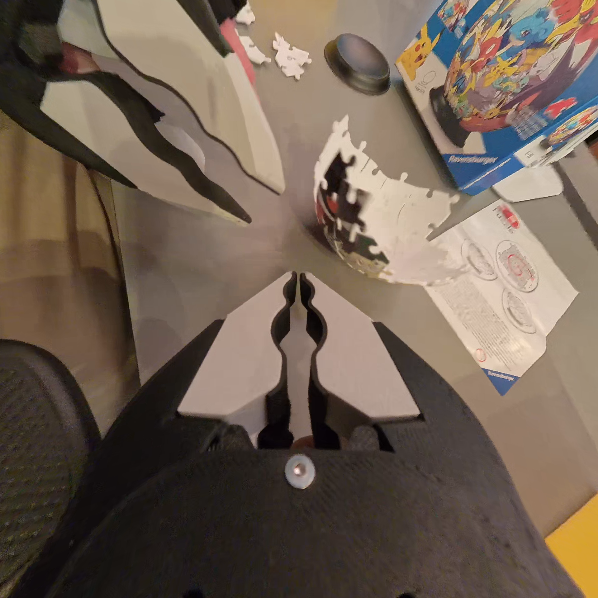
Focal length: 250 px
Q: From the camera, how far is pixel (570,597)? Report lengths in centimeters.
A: Estimated at 3.9 centimeters.
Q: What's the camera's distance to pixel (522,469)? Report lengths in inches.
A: 8.0 inches or so.
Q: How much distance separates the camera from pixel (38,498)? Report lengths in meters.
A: Looks like 0.072 meters.
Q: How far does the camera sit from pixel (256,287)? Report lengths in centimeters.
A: It's 18.3 centimeters away.
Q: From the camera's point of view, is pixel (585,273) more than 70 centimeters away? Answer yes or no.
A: No.
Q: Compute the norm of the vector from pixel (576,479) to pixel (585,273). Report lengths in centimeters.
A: My estimate is 25.8 centimeters.
